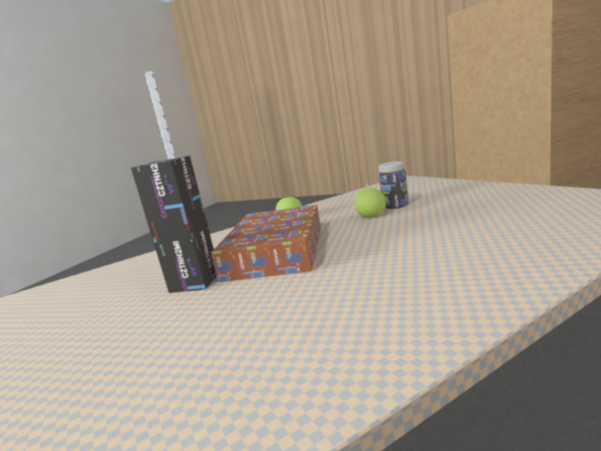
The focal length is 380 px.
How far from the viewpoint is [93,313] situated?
58.5 centimetres

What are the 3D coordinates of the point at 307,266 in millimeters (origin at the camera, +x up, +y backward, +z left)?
(-64, -588, -11)

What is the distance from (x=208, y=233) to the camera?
631mm

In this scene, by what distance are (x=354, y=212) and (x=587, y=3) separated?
4.299ft

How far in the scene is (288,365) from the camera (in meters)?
0.38

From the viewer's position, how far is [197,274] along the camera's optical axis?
58.9cm

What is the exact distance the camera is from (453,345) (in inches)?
14.24

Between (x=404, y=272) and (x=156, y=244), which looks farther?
(x=156, y=244)

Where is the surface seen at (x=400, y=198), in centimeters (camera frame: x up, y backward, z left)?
(5.9, -83.1, -22.2)

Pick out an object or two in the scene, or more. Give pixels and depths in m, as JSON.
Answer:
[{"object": "box", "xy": [269, 245], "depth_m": 0.585}, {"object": "jar", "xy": [393, 184], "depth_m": 0.822}]

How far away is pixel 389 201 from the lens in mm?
838

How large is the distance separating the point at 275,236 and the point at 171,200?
171 mm

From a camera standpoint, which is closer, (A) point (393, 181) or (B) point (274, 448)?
(B) point (274, 448)

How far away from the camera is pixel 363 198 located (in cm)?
78.5

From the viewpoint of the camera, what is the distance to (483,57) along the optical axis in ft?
5.03

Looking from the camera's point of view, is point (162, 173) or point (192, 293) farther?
point (192, 293)

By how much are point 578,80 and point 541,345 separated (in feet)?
3.32

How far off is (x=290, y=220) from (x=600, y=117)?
1.58 metres
